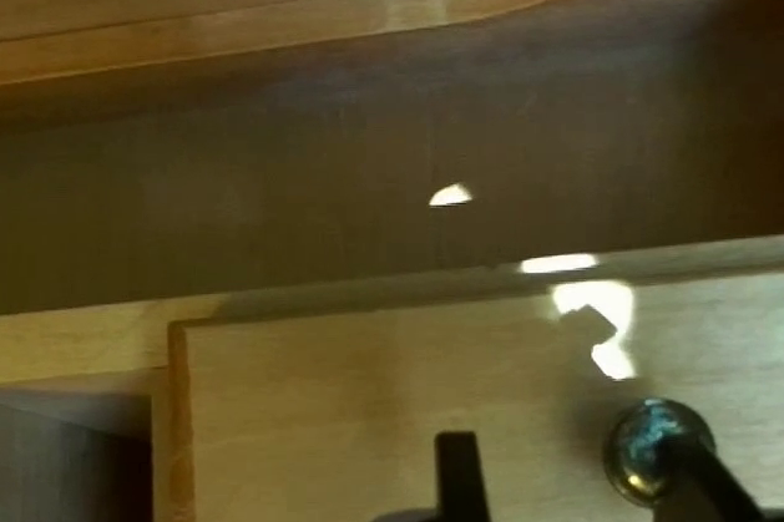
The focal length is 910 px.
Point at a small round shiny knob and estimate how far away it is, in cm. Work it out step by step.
Location: (658, 420)
Opposite edges: (611, 482), (692, 410)
Size in pixels = √((692 - 611)² + (482 - 410)²) = 108 px
Actual size ≈ 2.1 cm
Depth = focal length × actual size / size in pixels = 910 × 2.1 / 108 = 17.7 cm
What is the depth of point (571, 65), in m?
0.382
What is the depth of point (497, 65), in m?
0.383
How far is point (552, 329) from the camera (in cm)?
19.6
